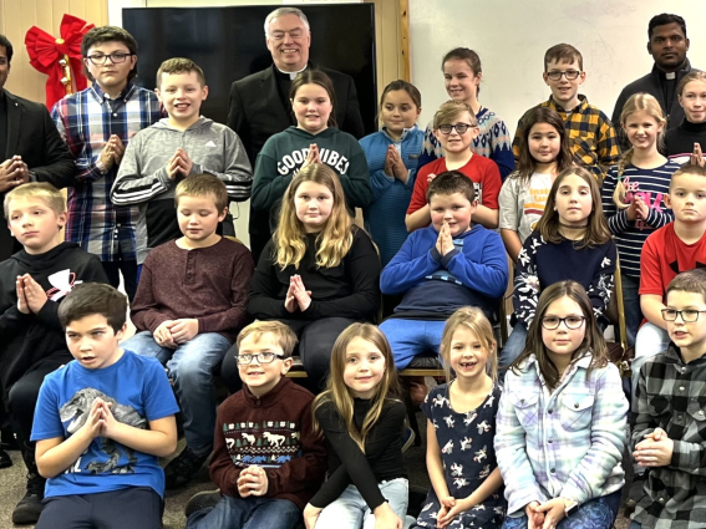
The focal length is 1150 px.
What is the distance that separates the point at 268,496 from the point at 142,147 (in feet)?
4.95

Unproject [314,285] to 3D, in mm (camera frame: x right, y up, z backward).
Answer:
(-120, -67, -3659)

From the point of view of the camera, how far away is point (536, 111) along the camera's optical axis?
390cm

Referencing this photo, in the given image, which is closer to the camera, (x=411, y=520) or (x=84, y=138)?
(x=411, y=520)

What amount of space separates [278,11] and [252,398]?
198cm

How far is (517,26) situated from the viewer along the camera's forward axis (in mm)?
6172

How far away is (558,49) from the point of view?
4236 millimetres

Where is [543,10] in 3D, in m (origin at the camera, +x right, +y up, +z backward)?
(1.03, 1.37, -6.16)

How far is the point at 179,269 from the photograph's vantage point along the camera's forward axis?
146 inches

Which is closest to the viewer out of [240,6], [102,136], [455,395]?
[455,395]

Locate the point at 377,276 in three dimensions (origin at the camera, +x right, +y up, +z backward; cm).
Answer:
(8, -4, -372)

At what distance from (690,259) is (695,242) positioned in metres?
0.06

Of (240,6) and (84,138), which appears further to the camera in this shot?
(240,6)

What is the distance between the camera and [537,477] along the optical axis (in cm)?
293

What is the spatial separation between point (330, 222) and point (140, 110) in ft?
3.48

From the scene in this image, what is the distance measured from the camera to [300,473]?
314cm

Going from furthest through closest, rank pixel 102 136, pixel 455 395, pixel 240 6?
pixel 240 6 > pixel 102 136 > pixel 455 395

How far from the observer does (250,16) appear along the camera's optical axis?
19.1ft

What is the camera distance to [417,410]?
3.74 meters

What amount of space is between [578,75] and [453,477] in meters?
1.83

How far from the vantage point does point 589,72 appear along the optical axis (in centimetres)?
618

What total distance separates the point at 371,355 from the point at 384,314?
0.88m

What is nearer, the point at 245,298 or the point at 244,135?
the point at 245,298
